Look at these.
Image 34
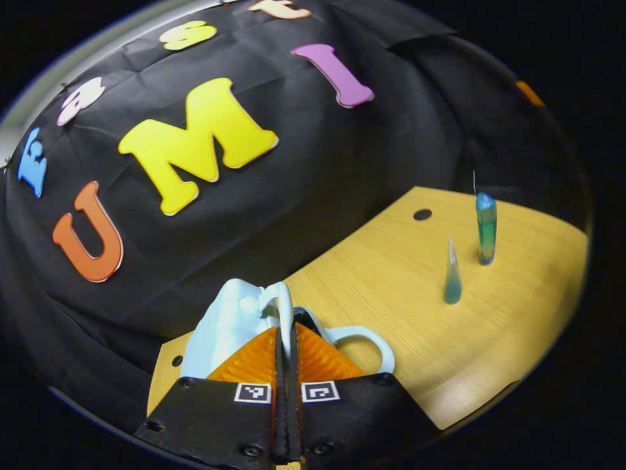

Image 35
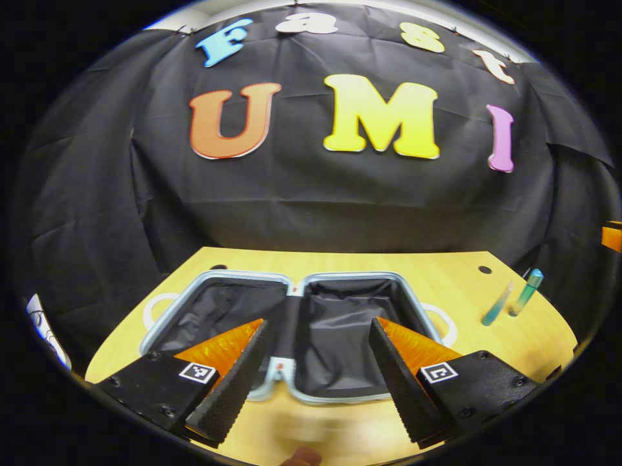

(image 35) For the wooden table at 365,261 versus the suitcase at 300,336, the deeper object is the wooden table.
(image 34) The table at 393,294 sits 359 millimetres from the camera.
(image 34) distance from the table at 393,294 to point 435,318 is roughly 106 millimetres
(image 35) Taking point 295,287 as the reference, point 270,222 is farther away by 239 millimetres.
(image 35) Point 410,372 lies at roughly 65 millimetres from the camera.
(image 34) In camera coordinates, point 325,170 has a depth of 490 millimetres.
